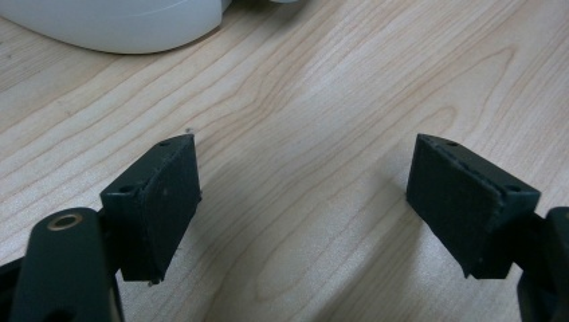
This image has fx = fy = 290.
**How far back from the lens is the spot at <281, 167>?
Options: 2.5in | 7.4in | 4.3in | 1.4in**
4.3in

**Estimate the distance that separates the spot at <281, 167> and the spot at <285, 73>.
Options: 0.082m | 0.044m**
0.044m

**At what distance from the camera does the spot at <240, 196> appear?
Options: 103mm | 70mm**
103mm

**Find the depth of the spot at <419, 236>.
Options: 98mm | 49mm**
98mm

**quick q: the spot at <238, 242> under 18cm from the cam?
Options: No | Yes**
Yes

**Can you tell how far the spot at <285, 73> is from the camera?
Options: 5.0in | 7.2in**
5.0in

